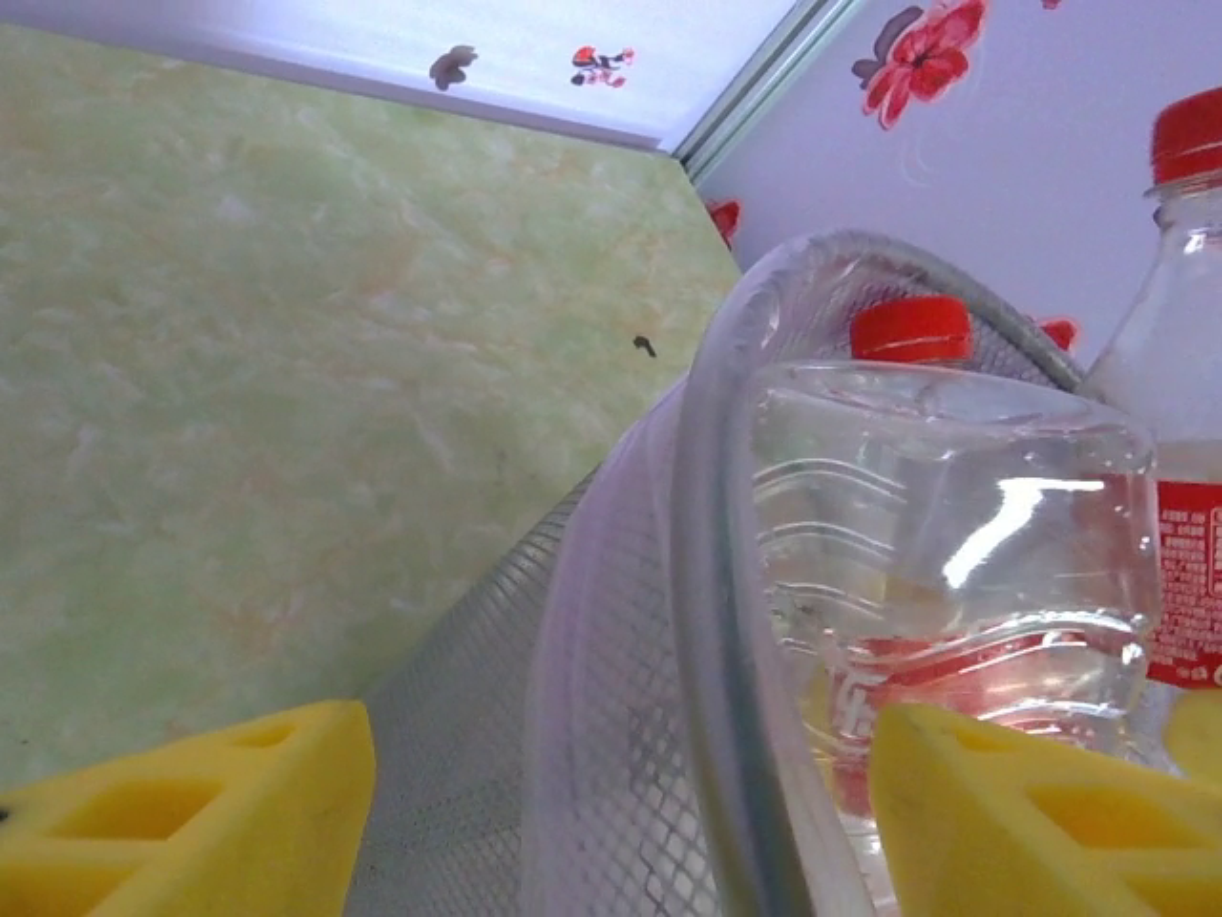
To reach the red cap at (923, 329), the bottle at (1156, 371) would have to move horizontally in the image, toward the left.
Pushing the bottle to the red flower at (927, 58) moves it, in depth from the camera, farther
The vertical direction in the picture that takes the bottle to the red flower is up.
